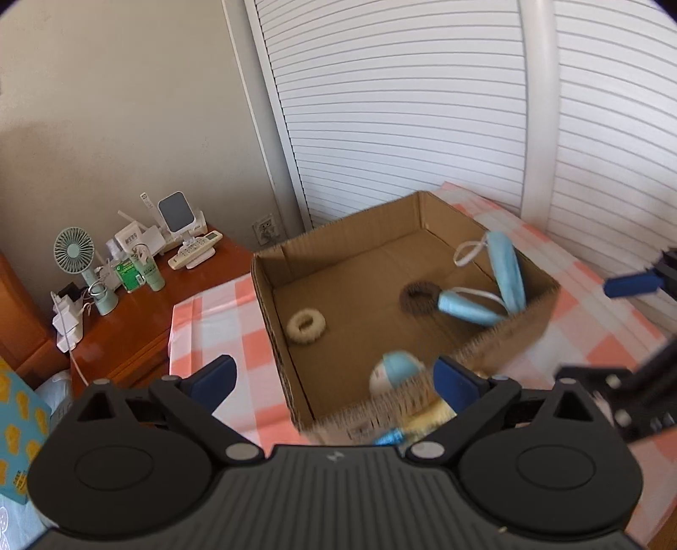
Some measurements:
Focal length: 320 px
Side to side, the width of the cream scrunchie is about 44 millimeters.
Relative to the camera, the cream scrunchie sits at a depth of 348 millimeters.
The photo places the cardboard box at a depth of 401 millimeters.
